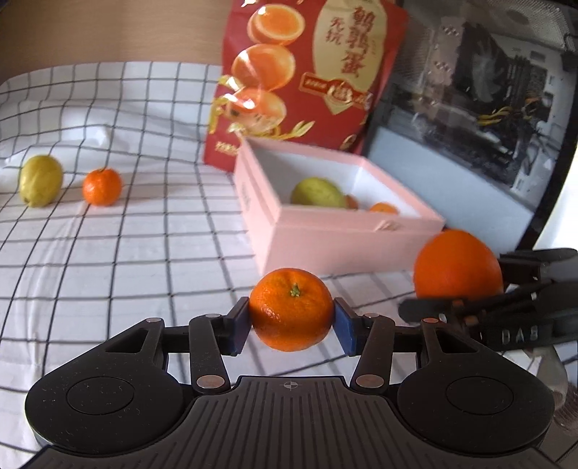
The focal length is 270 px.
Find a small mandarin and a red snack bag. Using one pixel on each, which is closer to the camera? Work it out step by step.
Small mandarin: at (292, 308), depth ≈ 12.7 cm
Red snack bag: at (307, 78), depth ≈ 33.3 cm
Comparison: 12.7 < 33.3
Closer: small mandarin
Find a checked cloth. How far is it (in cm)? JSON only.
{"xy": [109, 253], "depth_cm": 19.7}
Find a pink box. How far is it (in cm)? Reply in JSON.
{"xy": [326, 245], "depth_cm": 22.5}
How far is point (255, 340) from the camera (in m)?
0.17
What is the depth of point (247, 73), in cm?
32.6
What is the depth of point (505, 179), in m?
0.35
